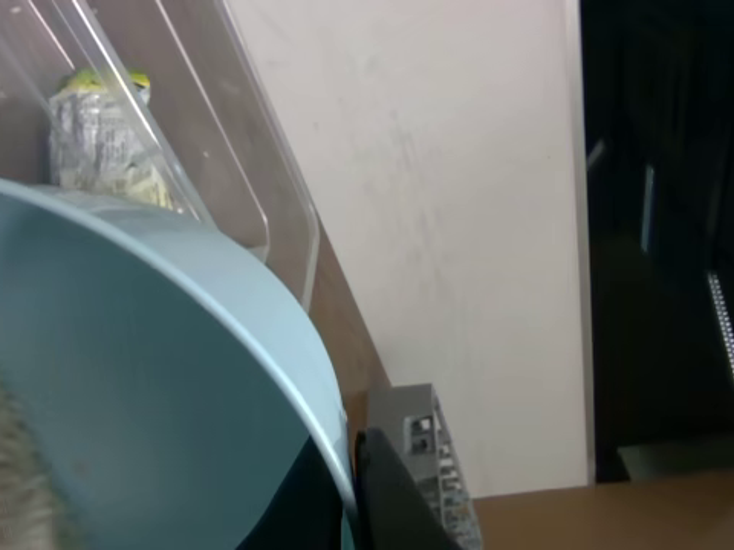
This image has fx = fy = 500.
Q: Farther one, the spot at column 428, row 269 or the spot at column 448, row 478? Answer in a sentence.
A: When the spot at column 428, row 269 and the spot at column 448, row 478 are compared by camera distance, the farther is the spot at column 448, row 478.
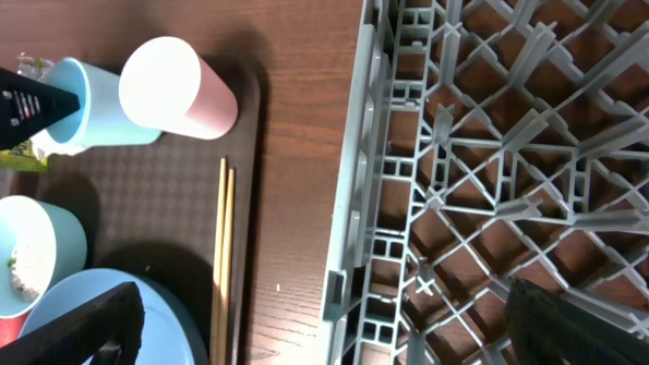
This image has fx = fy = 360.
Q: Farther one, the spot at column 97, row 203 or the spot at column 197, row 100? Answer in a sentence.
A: When the spot at column 97, row 203 and the spot at column 197, row 100 are compared by camera distance, the farther is the spot at column 97, row 203.
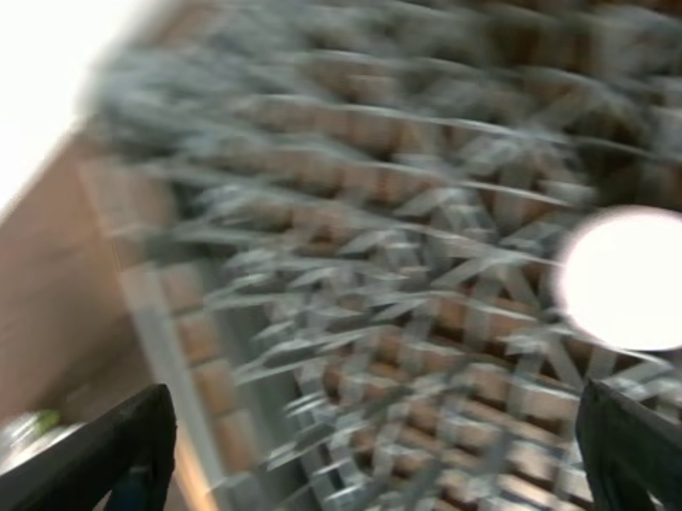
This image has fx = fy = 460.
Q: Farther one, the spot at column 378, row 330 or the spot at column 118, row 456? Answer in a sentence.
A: When the spot at column 378, row 330 and the spot at column 118, row 456 are compared by camera distance, the farther is the spot at column 378, row 330.
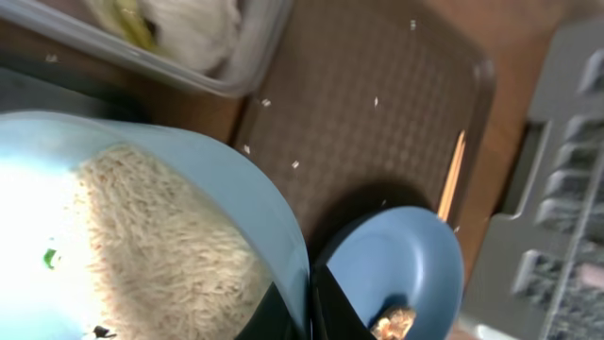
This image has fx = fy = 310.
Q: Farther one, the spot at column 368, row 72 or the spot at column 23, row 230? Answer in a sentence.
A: When the spot at column 368, row 72 and the spot at column 23, row 230 are compared by camera distance, the farther is the spot at column 368, row 72.
